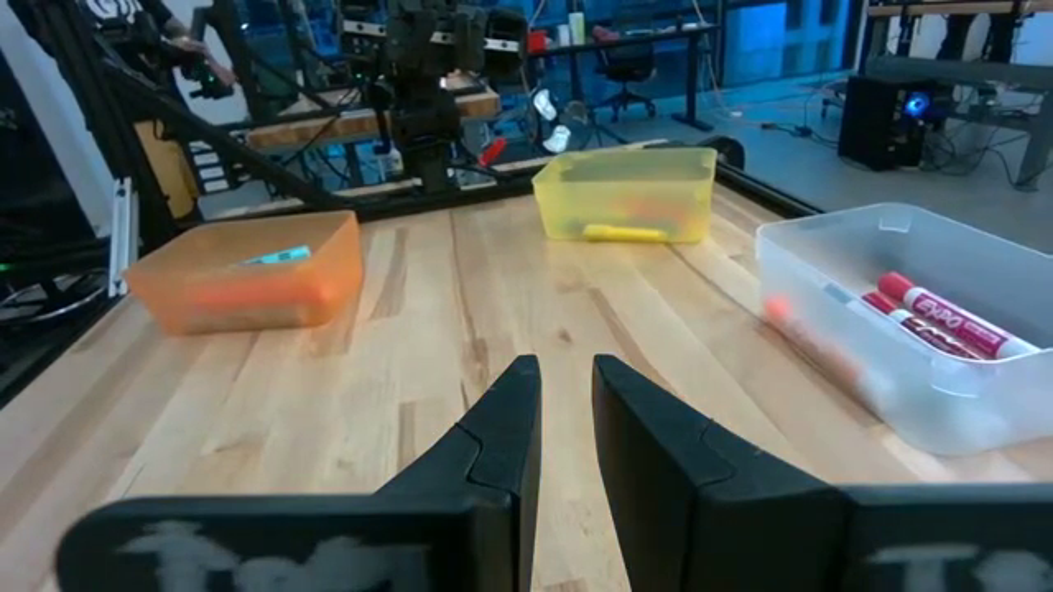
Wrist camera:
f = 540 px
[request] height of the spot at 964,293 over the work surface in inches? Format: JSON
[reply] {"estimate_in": 0.8}
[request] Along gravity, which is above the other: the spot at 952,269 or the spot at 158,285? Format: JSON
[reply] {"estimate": "spot at 158,285"}
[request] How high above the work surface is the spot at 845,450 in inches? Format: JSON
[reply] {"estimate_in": 0.0}
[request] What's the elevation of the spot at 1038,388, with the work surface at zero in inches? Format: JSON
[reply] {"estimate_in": 1.6}
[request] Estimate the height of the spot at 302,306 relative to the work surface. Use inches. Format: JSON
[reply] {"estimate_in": 0.8}
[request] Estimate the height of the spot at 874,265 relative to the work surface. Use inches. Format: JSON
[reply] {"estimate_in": 0.9}
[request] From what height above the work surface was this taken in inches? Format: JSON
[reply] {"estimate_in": 8.9}
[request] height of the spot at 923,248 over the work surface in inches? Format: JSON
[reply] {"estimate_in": 1.5}
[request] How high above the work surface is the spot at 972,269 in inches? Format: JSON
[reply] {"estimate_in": 1.4}
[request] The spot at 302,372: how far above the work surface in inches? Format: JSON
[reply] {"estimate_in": 0.0}
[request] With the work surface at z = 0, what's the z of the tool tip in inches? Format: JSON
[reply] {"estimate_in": 6.2}
